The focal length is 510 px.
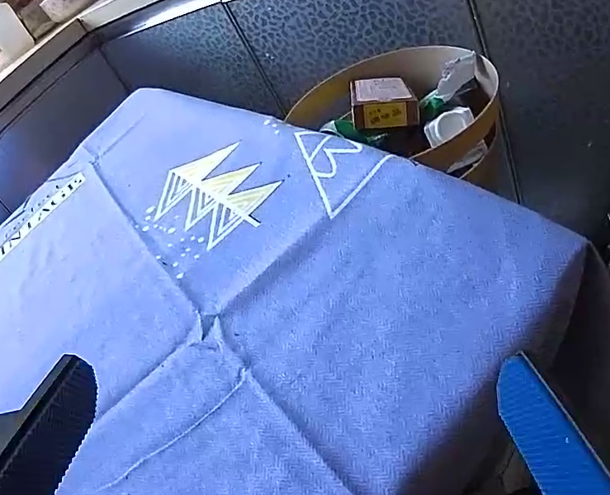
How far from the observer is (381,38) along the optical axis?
64.1 centimetres

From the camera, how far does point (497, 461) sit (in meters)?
0.218

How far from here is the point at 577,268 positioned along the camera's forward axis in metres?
0.230

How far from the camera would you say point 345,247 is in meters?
0.298

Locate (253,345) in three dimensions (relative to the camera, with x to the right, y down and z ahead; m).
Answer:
(-0.028, 0.055, 0.281)

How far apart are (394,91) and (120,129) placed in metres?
0.339

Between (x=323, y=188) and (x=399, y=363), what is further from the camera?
(x=323, y=188)

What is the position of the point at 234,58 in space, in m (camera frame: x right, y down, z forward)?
(-0.117, -0.317, 0.805)

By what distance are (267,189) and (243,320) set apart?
111mm

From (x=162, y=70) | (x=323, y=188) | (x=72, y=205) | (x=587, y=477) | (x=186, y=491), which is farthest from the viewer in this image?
(x=162, y=70)

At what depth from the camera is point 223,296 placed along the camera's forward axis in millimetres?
314

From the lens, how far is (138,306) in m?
0.345

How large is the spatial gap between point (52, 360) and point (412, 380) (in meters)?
0.269

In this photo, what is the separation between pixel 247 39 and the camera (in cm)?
75.8

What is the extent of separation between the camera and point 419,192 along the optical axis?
295 millimetres

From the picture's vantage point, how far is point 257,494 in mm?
220

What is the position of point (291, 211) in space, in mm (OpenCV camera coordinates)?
(-9, -24, 338)

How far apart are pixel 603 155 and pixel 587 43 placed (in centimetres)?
16.8

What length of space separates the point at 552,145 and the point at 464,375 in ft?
1.730

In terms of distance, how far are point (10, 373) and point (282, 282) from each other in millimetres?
249

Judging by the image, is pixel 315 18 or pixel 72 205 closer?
pixel 72 205

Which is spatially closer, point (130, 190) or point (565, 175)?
point (130, 190)

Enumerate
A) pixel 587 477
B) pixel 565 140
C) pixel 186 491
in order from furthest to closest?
pixel 565 140 → pixel 186 491 → pixel 587 477
